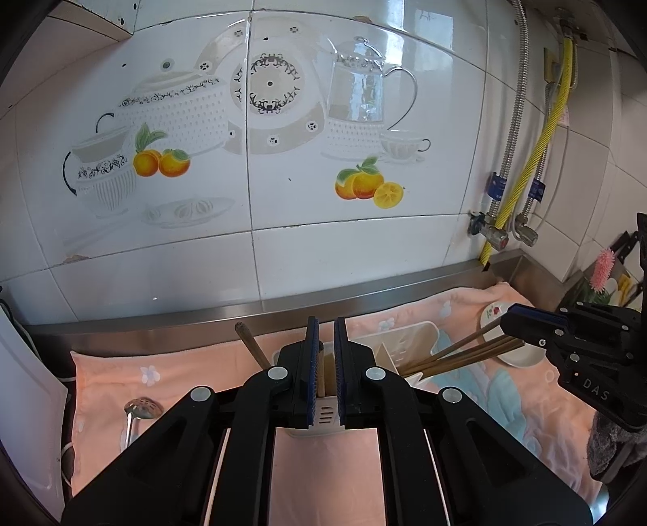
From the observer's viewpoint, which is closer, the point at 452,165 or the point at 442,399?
the point at 442,399

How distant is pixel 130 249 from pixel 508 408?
24.43 inches

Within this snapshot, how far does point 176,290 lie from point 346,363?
28.8cm

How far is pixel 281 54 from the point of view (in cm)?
17.7

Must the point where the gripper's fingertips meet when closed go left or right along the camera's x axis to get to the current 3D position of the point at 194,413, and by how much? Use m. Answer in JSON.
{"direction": "left", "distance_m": 0.038}

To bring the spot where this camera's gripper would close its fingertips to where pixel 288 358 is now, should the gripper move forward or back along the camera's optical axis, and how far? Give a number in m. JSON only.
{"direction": "back", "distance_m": 0.037}

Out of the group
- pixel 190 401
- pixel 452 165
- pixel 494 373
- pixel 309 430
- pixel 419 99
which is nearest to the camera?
pixel 190 401

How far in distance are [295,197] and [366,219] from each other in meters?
0.103

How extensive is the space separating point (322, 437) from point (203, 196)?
33.8 centimetres

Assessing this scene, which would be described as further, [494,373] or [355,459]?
[494,373]

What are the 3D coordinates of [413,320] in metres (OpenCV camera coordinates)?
(0.159, 0.108, 0.427)

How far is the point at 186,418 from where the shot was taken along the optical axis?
0.174 feet

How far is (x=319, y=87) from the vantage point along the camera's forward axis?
20.9 centimetres

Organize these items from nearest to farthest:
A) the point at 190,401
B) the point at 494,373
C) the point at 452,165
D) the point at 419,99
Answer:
the point at 190,401
the point at 419,99
the point at 452,165
the point at 494,373

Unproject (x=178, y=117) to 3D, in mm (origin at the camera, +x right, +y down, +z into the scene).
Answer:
(-142, -139, 180)

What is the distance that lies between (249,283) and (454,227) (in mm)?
344

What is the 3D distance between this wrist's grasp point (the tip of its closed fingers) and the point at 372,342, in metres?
0.165

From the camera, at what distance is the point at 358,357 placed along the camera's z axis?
91mm

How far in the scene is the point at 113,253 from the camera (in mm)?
224

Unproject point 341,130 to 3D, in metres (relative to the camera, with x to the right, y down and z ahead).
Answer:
(0.017, -0.142, 0.244)

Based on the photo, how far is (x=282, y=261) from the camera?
31.8 centimetres

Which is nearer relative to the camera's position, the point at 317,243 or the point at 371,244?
the point at 317,243

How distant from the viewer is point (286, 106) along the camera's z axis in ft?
0.695

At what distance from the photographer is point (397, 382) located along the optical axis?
73 millimetres

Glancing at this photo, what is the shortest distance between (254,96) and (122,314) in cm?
34.3

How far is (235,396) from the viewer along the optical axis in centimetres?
7.3

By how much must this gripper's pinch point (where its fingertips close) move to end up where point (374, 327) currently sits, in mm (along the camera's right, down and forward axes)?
(81, 76, 269)
